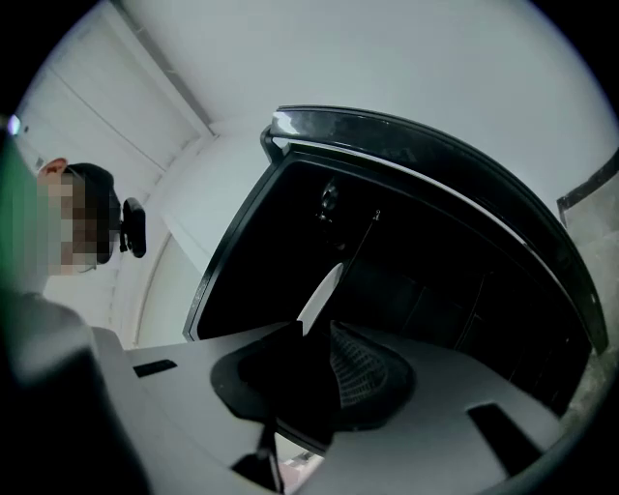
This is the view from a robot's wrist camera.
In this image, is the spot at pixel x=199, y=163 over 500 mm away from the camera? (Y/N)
Y
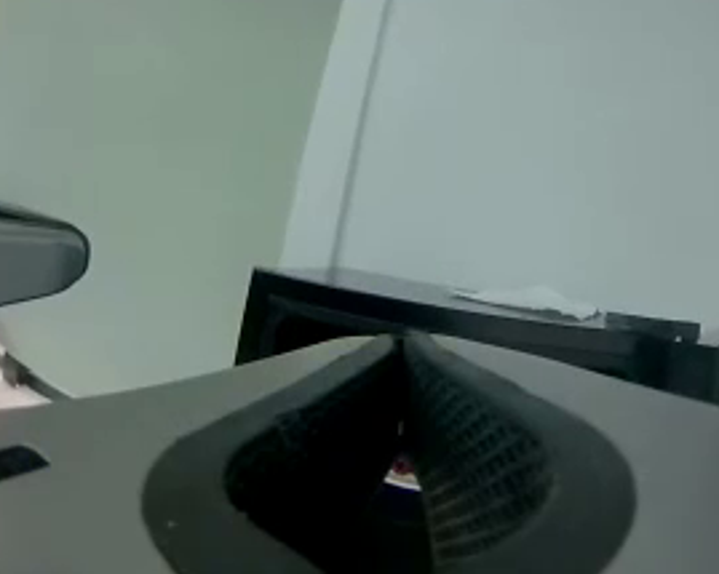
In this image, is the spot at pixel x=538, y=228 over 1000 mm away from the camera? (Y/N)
N
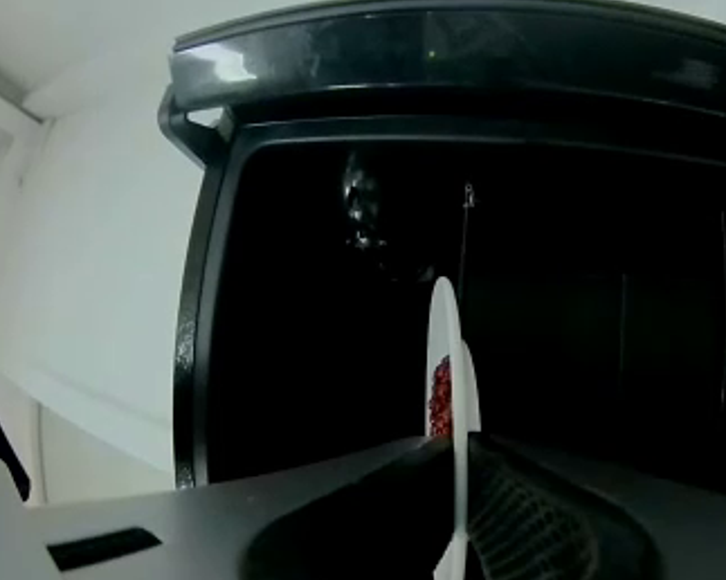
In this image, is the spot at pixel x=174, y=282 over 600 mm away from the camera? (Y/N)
Y
